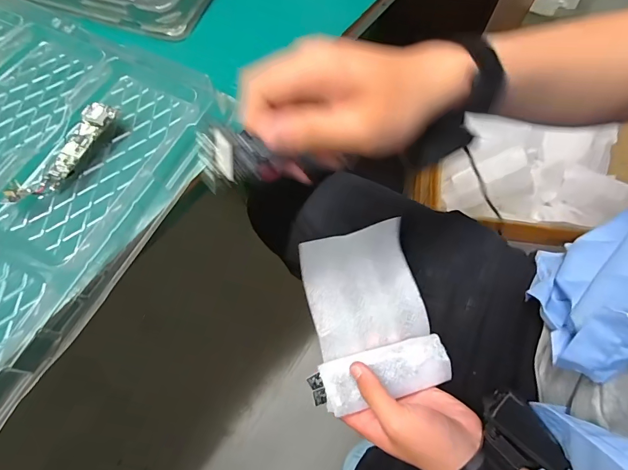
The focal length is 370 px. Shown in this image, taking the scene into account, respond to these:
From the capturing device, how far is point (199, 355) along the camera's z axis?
104.5 centimetres

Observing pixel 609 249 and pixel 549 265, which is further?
pixel 549 265

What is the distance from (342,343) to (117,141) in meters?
0.273

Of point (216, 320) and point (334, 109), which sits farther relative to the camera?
point (216, 320)

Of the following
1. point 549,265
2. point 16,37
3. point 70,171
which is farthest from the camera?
point 549,265

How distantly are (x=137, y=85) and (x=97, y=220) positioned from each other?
0.131 m

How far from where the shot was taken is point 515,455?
29.4cm

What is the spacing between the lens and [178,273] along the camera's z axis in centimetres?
116.5

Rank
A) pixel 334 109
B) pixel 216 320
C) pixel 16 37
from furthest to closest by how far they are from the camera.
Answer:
pixel 216 320 > pixel 16 37 > pixel 334 109

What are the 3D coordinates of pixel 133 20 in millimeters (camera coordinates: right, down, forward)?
(-171, -203, 349)

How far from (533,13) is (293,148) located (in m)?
1.662

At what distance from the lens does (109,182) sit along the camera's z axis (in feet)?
0.948

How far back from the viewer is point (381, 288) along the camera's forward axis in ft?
1.243

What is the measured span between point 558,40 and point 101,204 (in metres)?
0.377

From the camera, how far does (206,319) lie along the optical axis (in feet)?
3.673

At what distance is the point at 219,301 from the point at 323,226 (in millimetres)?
794

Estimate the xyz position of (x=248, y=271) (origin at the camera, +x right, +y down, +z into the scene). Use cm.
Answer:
(-22.2, 12.3, 123.4)

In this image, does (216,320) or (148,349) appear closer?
(148,349)

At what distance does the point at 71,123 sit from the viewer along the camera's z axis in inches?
11.87

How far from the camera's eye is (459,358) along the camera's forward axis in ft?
1.335

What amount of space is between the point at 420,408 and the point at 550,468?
4.11 inches

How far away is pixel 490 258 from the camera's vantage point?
0.437 m

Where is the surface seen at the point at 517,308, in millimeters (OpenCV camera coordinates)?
(226, 82, 408)
